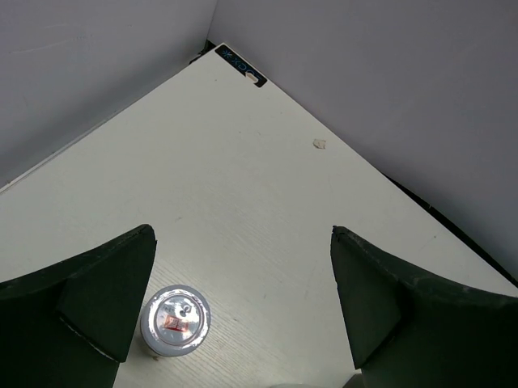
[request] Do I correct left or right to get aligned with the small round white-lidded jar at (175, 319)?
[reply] Left!
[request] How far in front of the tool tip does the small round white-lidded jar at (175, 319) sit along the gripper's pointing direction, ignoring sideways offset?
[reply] 0.5in along the approach axis.
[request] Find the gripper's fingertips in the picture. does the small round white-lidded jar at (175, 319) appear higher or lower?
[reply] In the picture, the small round white-lidded jar at (175, 319) appears lower than the gripper's fingertips.
